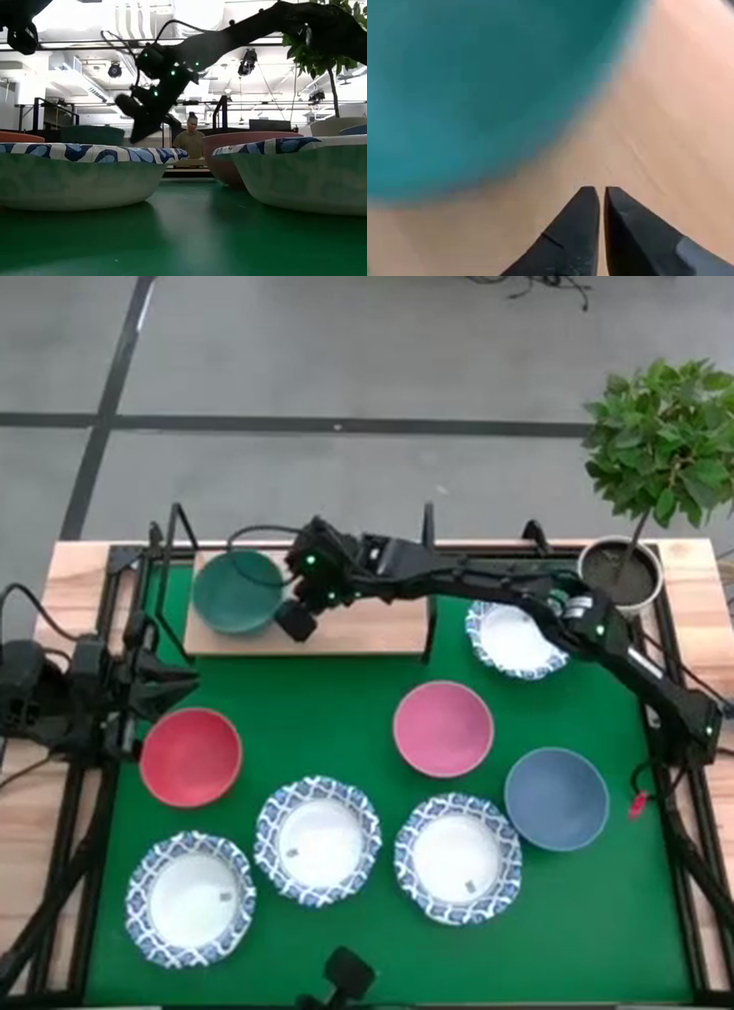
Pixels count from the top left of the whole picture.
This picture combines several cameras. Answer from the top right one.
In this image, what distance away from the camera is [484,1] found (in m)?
0.178

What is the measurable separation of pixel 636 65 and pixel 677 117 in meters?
0.030

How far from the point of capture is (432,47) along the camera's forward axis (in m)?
0.178

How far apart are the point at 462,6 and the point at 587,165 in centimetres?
9.3

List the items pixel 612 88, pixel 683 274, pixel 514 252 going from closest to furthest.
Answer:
pixel 683 274 → pixel 514 252 → pixel 612 88

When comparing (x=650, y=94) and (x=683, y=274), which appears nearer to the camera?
(x=683, y=274)

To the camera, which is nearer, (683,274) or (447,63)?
(683,274)

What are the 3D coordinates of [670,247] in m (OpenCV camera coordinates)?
(0.022, 0.020, 0.070)

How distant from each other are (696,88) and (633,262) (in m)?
0.107

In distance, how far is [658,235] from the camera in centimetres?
7.6

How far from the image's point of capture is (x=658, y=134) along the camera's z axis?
15.5 cm

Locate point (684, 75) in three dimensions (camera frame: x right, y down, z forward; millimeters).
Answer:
(58, -27, 165)

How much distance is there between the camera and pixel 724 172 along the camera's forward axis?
0.475ft

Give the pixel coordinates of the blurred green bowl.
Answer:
[407,49]

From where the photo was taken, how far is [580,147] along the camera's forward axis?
0.157m

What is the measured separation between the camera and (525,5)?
0.174 metres

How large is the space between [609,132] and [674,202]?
0.038 m

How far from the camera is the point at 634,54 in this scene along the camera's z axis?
0.566 ft
